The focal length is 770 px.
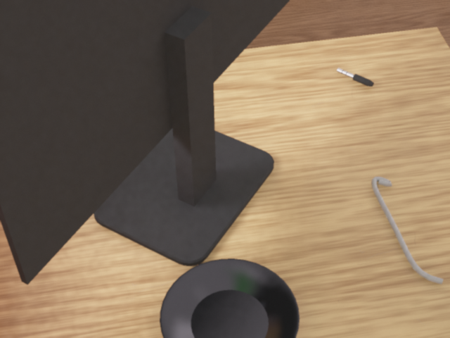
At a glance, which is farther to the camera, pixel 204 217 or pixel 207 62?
pixel 204 217

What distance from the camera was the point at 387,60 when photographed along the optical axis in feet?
4.005

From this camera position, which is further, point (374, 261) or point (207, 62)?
point (374, 261)

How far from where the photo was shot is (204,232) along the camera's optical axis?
97.6 centimetres

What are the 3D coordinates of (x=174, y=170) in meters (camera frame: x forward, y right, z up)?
(1.049, -0.068, -0.002)

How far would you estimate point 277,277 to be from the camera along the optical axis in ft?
3.003

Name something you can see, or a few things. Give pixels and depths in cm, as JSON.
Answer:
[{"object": "monitor", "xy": [112, 113], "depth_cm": 78.9}]

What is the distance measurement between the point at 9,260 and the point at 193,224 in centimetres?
23.4

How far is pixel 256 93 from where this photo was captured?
1171 mm

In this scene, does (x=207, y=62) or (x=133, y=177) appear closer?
(x=207, y=62)

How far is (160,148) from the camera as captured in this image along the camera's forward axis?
1079mm

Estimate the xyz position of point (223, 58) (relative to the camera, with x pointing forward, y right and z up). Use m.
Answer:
(0.977, -0.001, 0.140)

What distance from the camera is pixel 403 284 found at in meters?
0.931

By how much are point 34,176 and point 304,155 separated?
0.469 meters

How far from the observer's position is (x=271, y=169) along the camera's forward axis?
3.447 feet

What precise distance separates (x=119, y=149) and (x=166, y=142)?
0.258 m

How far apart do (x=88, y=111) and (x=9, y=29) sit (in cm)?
15.7

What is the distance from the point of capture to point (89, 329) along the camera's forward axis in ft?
2.927
